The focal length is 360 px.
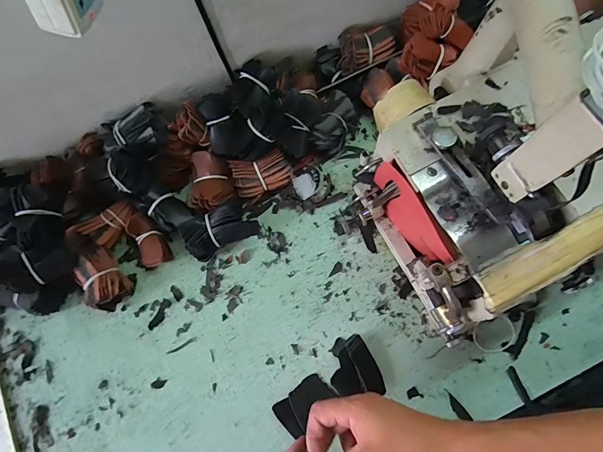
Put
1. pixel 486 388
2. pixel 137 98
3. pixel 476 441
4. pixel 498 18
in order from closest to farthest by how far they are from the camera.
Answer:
pixel 476 441
pixel 498 18
pixel 486 388
pixel 137 98

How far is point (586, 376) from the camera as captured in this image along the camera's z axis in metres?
0.445

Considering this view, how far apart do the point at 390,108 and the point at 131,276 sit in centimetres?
39.9

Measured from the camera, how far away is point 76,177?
0.498 metres

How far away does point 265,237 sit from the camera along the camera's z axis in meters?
0.504

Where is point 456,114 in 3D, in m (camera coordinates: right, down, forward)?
(0.166, -0.118, 0.377)

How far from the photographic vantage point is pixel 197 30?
0.435 m

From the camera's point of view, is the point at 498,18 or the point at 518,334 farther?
the point at 518,334

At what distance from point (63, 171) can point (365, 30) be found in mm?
463

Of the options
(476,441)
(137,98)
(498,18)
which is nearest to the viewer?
(476,441)

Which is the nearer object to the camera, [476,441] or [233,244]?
[476,441]

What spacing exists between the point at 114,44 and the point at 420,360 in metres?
0.550

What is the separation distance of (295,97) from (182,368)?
0.379m

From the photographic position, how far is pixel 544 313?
0.454 meters

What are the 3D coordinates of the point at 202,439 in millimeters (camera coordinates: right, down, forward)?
(-118, 257, 440)

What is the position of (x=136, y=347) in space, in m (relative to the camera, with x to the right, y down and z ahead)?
(-0.212, 0.157, 0.474)

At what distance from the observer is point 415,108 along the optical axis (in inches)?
14.94

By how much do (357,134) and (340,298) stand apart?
246 millimetres

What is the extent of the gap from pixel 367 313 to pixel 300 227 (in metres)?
0.147

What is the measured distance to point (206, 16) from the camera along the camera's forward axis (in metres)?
0.414

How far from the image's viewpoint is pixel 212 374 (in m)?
0.458

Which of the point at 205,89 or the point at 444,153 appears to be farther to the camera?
the point at 205,89

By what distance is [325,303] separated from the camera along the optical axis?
47.3cm
